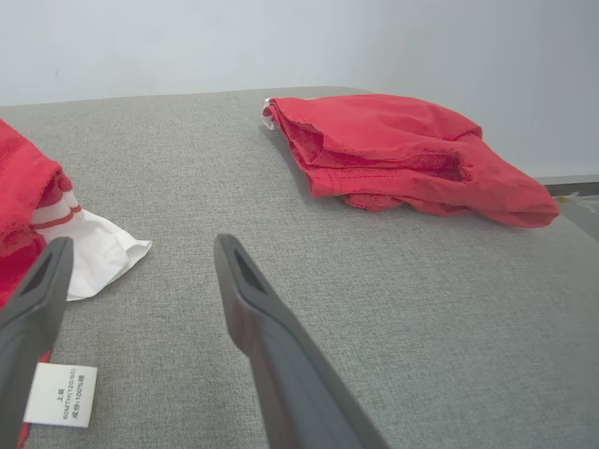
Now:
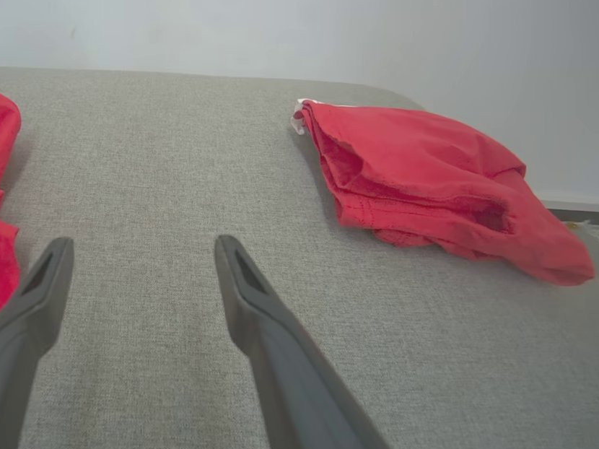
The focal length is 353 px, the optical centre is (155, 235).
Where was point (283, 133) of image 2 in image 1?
[256, 130]
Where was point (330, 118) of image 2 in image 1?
[294, 107]
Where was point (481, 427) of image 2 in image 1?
[471, 358]
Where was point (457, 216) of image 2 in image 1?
[418, 173]
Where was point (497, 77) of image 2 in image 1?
[457, 66]
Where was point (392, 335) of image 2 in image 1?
[374, 286]
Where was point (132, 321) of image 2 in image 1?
[129, 299]
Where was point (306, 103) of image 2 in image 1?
[272, 100]
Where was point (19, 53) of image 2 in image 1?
[8, 96]
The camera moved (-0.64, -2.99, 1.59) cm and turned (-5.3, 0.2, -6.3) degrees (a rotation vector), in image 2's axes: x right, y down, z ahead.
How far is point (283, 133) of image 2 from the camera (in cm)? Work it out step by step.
In image 1: (256, 130)
Lens distortion: small
With the camera's turn undone = (256, 130) rotated by (5.3, -0.2, 6.3) degrees = (271, 106)
Disparity in y = 106 - 133 = -27 px
Pixels from centre = 106 - 235 = -129 px
Depth = (focal length * move down - pixels from centre * move ahead) / disparity = (353 * (-2.99) - (-129) * 1.59) / (-27) = (-1055.47 - (-205.11)) / (-27) = -850.36 / (-27) = 31.5 cm
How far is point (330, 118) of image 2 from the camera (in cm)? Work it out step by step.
In image 1: (294, 107)
Lens distortion: small
With the camera's turn undone = (294, 107) rotated by (5.3, -0.2, 6.3) degrees = (313, 86)
Disparity in y = 86 - 118 = -32 px
Pixels from centre = 86 - 235 = -149 px
Depth = (focal length * move down - pixels from centre * move ahead) / disparity = (353 * (-2.99) - (-149) * 1.59) / (-32) = (-1055.47 - (-236.91)) / (-32) = -818.56 / (-32) = 25.6 cm
